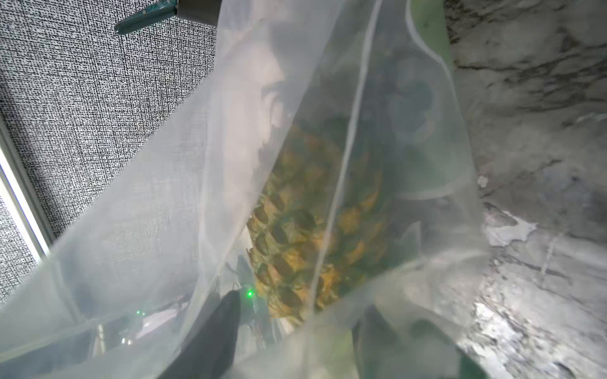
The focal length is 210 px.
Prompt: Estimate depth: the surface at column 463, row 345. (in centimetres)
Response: 13.2 centimetres

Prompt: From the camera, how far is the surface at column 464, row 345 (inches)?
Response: 5.2 inches

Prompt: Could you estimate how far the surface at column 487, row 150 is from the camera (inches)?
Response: 4.4 inches

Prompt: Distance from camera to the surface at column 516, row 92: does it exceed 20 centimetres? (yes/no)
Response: No

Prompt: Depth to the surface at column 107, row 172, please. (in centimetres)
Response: 48.6 centimetres

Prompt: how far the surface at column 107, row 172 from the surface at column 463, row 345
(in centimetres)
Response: 65.3 centimetres

